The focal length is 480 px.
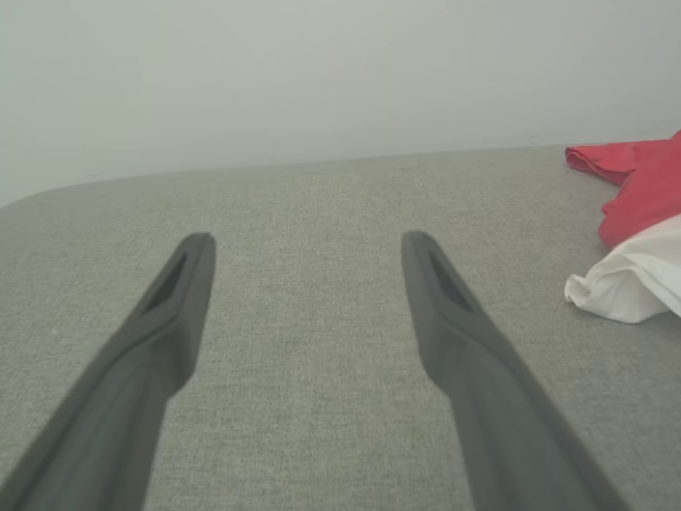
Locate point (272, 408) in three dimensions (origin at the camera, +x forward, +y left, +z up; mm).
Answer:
(242, 34, -76)

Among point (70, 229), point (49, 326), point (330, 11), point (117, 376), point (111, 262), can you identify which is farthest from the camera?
point (330, 11)

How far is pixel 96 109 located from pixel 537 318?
0.629 metres

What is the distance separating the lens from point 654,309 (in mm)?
261

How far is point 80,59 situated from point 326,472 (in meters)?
0.624

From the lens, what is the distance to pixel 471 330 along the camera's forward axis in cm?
7.9

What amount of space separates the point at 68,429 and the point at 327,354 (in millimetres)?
207

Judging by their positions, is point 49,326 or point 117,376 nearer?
point 117,376

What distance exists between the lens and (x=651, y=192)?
0.926ft

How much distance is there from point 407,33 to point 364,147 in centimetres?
16.1

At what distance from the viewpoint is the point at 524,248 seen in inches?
12.81

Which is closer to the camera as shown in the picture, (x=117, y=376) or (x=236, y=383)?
(x=117, y=376)

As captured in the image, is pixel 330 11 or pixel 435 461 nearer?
pixel 435 461

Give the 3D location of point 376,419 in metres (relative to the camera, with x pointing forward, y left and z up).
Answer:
(0.233, -0.017, -0.078)

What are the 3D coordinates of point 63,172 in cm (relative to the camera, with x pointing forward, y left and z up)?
(68.9, 42.1, 12.6)

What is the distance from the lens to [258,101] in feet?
2.056

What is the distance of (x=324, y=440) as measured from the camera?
227 millimetres

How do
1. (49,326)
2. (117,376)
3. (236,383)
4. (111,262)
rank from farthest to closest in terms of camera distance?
(111,262) > (49,326) > (236,383) > (117,376)

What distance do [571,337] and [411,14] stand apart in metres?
0.462

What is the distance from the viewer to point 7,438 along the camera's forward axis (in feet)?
0.782

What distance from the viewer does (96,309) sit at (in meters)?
0.310

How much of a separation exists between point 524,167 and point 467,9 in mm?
257

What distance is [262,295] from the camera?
1.005 ft
